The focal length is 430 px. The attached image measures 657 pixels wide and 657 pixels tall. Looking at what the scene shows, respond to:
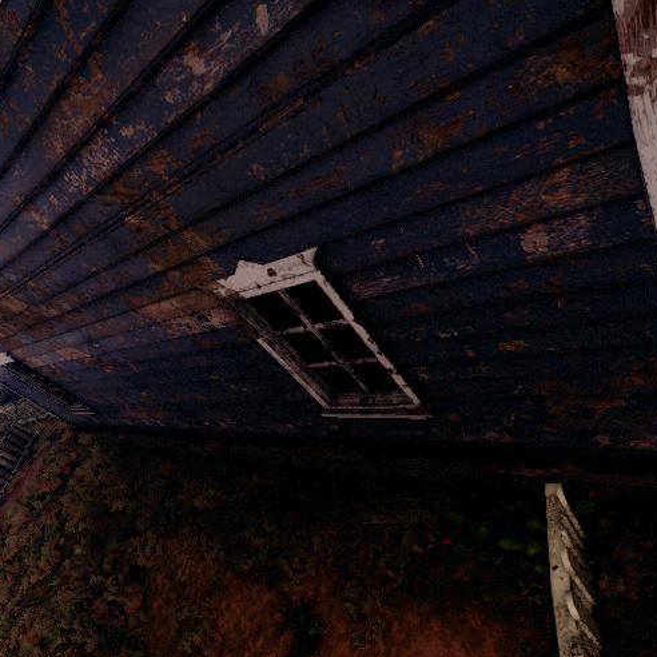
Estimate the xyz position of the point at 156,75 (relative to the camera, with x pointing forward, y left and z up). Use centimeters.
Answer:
(185, 75, 109)

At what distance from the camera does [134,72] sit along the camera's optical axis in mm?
1858

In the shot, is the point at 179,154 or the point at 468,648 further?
the point at 468,648

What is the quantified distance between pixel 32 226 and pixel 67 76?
1552mm

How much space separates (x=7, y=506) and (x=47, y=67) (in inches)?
506

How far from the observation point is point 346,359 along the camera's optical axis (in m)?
3.26

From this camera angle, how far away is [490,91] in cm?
155

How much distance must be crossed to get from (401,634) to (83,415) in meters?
6.57

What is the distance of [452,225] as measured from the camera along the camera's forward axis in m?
1.99

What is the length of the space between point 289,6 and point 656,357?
7.35ft

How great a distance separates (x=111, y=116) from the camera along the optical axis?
2.09m

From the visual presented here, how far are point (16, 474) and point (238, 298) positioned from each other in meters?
12.9

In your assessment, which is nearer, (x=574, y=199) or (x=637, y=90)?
(x=637, y=90)

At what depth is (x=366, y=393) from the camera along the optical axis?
3.55 m

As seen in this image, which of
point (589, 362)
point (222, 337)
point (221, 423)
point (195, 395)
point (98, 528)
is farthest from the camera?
point (98, 528)

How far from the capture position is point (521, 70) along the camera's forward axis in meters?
1.48

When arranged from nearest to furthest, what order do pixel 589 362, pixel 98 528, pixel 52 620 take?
pixel 589 362 < pixel 52 620 < pixel 98 528

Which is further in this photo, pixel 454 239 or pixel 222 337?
pixel 222 337

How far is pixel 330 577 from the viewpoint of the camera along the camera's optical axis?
190 inches

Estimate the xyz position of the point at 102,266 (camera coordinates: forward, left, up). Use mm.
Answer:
(3189, 1758, 475)

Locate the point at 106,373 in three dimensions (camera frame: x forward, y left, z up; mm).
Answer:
(5200, 2851, -580)

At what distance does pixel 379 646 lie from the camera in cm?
401

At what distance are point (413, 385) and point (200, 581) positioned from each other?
15.9 ft
